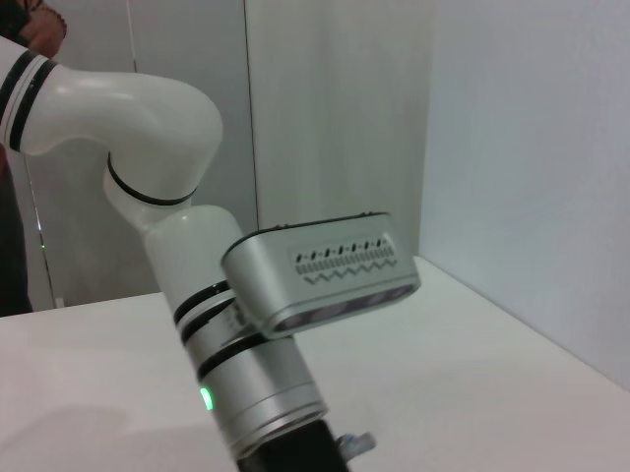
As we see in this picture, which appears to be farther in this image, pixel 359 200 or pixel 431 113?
pixel 359 200

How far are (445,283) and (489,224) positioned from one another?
4.20 inches

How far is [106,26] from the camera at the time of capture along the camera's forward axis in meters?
1.647

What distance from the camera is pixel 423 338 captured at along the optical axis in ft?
2.128

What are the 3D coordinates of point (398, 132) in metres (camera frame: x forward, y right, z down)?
(1.142, 0.147, -0.203)

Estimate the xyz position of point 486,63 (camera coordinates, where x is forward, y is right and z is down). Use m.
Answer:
(0.678, 0.187, -0.198)

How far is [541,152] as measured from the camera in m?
0.619

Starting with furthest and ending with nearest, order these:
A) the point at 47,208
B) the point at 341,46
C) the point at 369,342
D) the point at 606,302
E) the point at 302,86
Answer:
the point at 47,208 → the point at 302,86 → the point at 341,46 → the point at 369,342 → the point at 606,302

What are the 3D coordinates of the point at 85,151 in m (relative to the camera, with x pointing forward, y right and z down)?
(1.734, -0.682, -0.249)

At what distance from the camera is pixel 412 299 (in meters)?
0.734

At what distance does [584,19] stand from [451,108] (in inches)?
8.67

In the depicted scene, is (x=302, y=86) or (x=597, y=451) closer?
(x=597, y=451)

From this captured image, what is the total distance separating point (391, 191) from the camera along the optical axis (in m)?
1.196

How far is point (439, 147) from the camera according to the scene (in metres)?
0.785

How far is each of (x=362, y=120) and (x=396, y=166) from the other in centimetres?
15.4

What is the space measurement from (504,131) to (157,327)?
1.457 ft

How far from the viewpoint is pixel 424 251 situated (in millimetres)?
849

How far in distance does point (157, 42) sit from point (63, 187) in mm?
500

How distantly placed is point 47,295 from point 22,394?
140.8 cm

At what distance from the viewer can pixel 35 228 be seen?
1.762 m

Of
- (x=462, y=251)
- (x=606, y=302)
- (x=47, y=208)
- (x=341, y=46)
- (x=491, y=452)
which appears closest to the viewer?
(x=491, y=452)

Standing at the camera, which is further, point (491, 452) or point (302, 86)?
point (302, 86)

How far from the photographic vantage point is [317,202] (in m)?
1.541
